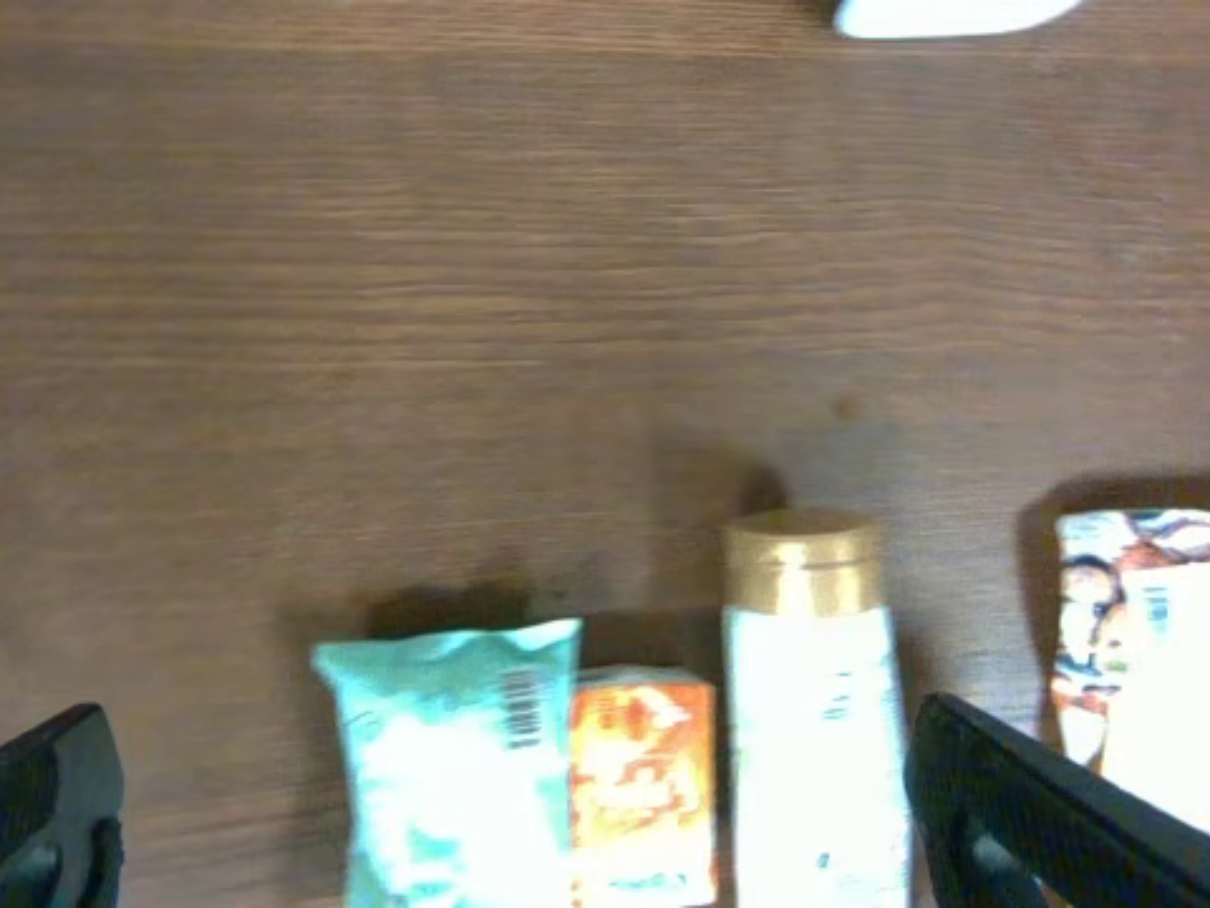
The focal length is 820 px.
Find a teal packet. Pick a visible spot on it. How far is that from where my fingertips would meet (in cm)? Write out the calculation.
Where the fingertips would meet: at (513, 744), depth ≈ 9.5 cm
Teal packet: at (452, 697), depth ≈ 24.8 cm
Ahead = object depth - fingertip depth = 24.8 - 9.5 = 15.3 cm
Right of the fingertips ≈ -2.0 cm
Down from the fingertips ≈ 4.0 cm
Distance = sqrt(ahead^2 + right^2 + down^2) = sqrt(15.3^2 + (-2.0)^2 + 4.0^2) = 15.9 cm
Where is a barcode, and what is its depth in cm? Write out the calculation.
Location: (520, 682)
Edge pixels: (518, 669), (523, 747)
Apparent size = sqrt((523 - 518)^2 + (747 - 669)^2) = 78 px
Physical size ≈ 2.3 cm
Distance from the camera = focal length * physical size / apparent size = 820 * 2.3 / 78 = 24.2 cm
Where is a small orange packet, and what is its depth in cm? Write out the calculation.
Location: (644, 707)
Edge pixels: (570, 786), (712, 786)
Apparent size = 712 - 570 = 142 px
Physical size ≈ 4.7 cm
Distance from the camera = focal length * physical size / apparent size = 820 * 4.7 / 142 = 27.1 cm
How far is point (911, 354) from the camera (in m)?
0.30
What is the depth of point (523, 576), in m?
0.28
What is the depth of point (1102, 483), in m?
0.31
